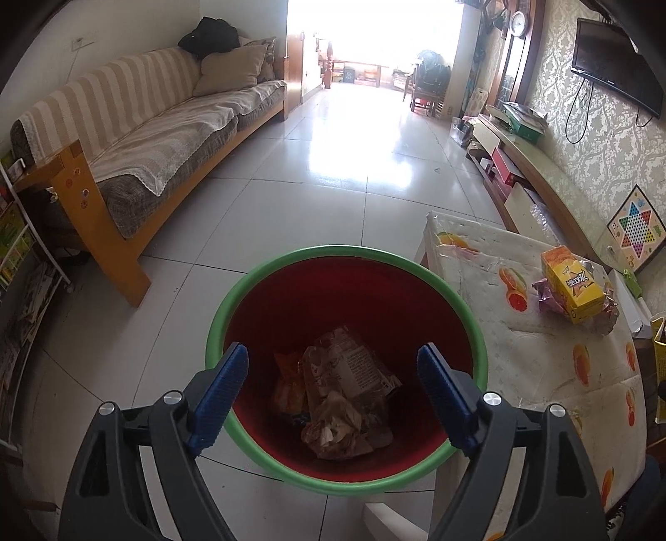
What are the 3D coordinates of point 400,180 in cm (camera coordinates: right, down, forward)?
(37.0, -55.3, 130.9)

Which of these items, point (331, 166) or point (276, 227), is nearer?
point (276, 227)

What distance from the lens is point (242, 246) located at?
0.906 m

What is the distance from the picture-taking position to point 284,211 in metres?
1.048

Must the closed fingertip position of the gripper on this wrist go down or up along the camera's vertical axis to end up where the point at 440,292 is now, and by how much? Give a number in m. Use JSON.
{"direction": "up", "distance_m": 0.022}

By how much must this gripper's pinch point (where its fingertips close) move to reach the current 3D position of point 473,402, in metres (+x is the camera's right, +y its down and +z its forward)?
(0.045, 0.004, -0.064)

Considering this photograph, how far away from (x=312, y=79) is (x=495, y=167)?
2476 millimetres

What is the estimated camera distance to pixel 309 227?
3.268ft

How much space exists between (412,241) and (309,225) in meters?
0.422

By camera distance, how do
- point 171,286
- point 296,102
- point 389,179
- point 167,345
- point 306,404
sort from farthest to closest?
1. point 296,102
2. point 389,179
3. point 171,286
4. point 167,345
5. point 306,404

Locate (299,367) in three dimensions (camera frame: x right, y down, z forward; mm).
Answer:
(-48, 123, 346)

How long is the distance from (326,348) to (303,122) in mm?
2081

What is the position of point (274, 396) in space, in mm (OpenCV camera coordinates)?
(-84, 163, 328)

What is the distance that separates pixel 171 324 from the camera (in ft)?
2.245

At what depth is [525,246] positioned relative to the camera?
36.3 cm

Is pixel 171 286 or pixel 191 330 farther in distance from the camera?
pixel 171 286

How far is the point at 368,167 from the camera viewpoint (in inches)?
53.98

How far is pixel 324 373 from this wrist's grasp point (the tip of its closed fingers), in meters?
0.186

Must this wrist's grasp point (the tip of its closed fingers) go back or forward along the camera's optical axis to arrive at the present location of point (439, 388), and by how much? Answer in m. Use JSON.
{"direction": "back", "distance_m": 0.049}

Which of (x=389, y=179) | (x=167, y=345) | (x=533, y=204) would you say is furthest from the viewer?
(x=389, y=179)

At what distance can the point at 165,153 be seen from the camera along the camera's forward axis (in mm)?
657

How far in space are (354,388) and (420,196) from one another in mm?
1177

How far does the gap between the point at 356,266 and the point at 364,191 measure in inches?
39.78

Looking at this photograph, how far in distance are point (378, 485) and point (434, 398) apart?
0.374ft

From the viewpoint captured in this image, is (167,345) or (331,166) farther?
(331,166)

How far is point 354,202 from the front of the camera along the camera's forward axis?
113.1cm

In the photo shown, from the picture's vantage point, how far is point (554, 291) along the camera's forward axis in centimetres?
28.0
